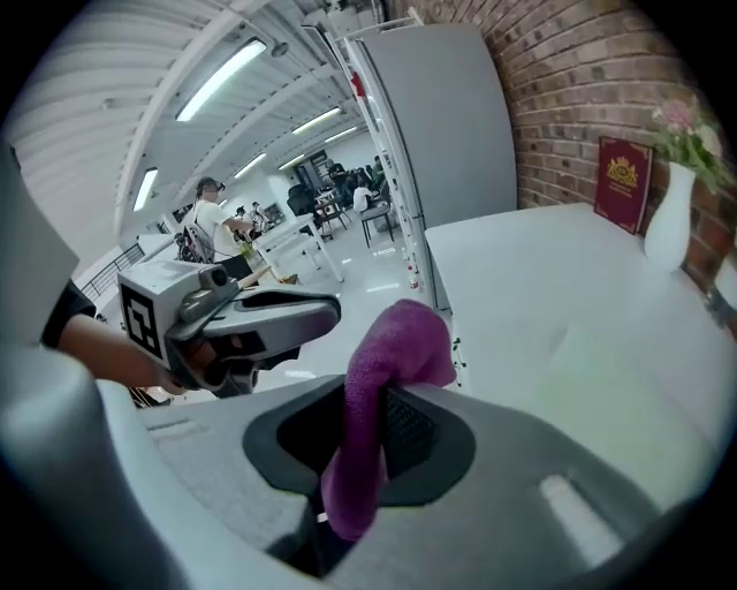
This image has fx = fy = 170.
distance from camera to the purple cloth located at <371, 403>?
8.4cm
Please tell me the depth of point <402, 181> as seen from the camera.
66.7cm
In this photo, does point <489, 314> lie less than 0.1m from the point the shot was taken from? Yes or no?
no
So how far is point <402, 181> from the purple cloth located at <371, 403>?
80.3cm
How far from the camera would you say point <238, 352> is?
11.3cm
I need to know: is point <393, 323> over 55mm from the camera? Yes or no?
yes
